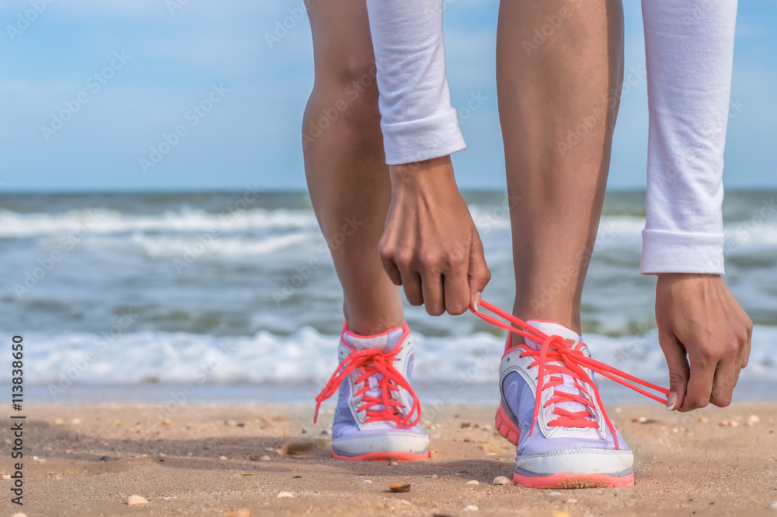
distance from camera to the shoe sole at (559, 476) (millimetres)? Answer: Close to 921 millimetres.
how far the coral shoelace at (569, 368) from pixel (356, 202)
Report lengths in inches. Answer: About 11.5 inches.
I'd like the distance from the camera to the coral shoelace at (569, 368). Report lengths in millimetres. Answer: Roughly 984 millimetres.
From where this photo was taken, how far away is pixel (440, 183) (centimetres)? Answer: About 90.6 centimetres.
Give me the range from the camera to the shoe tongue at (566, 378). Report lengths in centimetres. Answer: I'd estimate 98.0 centimetres.
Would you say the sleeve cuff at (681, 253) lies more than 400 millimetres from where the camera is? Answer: yes
